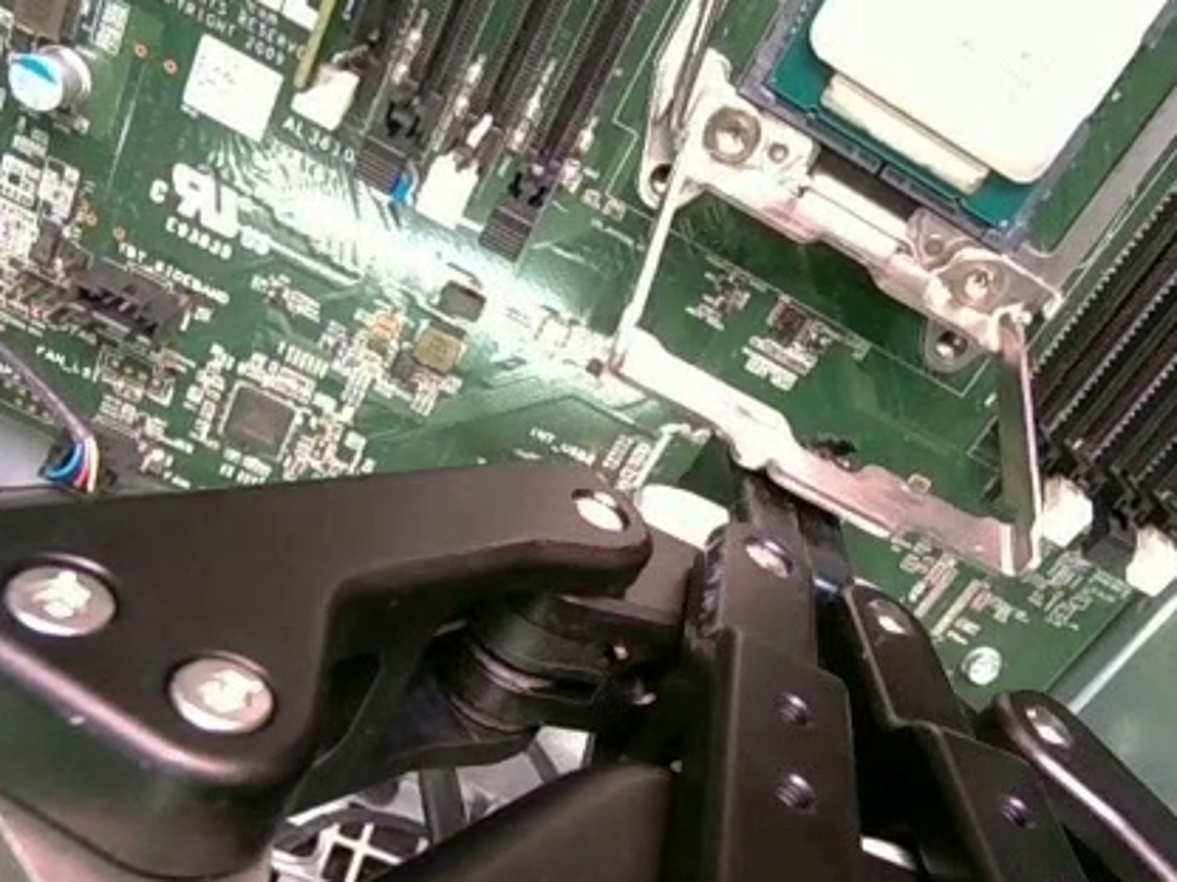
The white sticker at (x=233, y=89) lies at roughly 18cm from the camera.
